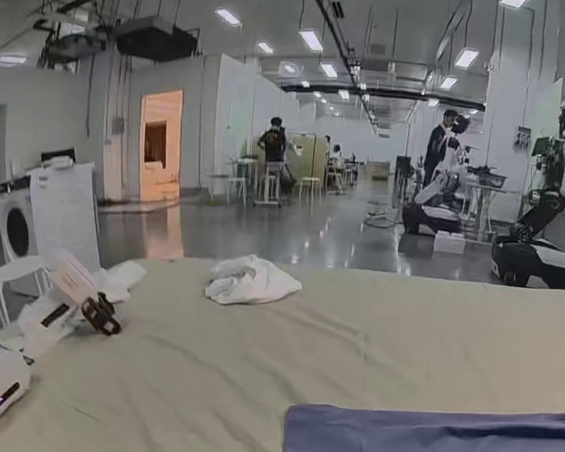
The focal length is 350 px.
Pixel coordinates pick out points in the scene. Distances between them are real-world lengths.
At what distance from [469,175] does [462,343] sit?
3.772m

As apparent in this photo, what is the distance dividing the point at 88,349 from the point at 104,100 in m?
7.560

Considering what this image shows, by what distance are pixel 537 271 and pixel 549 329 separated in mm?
1984

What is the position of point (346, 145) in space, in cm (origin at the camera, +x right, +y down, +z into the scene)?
(125.0, -170.4, 726.5)

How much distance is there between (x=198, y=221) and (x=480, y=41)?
6067 mm

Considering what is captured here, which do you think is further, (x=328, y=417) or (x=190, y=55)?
(x=190, y=55)

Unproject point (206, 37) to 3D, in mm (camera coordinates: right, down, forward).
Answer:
(-1798, -4053, 7076)

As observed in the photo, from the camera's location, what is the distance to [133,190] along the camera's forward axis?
7326mm

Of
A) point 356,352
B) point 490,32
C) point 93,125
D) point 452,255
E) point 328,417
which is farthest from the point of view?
point 93,125

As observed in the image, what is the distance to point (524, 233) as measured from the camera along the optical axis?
2.350 meters

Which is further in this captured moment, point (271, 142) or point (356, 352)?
point (271, 142)

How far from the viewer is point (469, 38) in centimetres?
598.1

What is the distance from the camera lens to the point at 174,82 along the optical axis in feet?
22.981

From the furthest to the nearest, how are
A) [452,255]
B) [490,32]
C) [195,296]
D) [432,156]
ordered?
[490,32]
[432,156]
[452,255]
[195,296]

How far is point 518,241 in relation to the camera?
236.1cm

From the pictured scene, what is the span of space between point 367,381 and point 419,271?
7.911ft

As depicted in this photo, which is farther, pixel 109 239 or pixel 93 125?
pixel 93 125

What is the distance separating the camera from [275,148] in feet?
22.541

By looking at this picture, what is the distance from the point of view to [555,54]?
455.1 cm

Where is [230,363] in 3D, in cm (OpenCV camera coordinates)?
(-9.3, 22.1, 55.9)

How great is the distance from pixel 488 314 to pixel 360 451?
21.93 inches

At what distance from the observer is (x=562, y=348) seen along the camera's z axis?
54.3 cm

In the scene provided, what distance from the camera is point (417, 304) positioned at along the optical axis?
78.3cm
